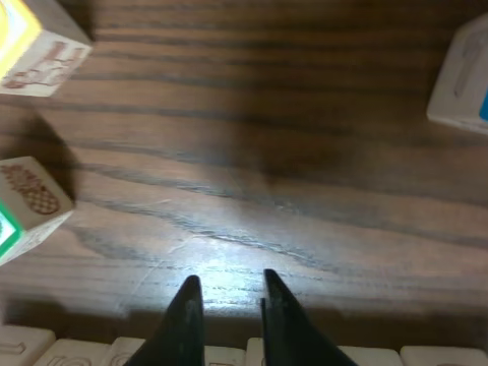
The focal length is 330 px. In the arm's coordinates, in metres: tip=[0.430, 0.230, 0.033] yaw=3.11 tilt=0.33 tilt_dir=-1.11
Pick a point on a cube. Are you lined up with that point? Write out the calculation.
Cube: at (3, 206)
Going straight down, the gripper lands at: (238, 255)
Offset right in the image ≈ -0.077 m
Offset up in the image ≈ 0.024 m
Image right, in the arm's axes = (cos(yaw), sin(yaw)) = (cos(3.11), sin(3.11)) = (-1.000, 0.032)
Image up, in the arm's axes = (-sin(yaw), cos(yaw)) = (-0.032, -1.000)
Move = offset right × image right + offset up × image up = -0.077 × (-1.000, 0.032) + 0.024 × (-0.032, -1.000) = (0.076, -0.026) m
Target = tip + move = (0.430, 0.230) + (0.076, -0.026) = (0.506, 0.204) m
Length of the move = √(0.076² + (-0.026)²) = 0.080 m
Lined up (within 0.02 m)? 0.080 ≥ 0.02, so no
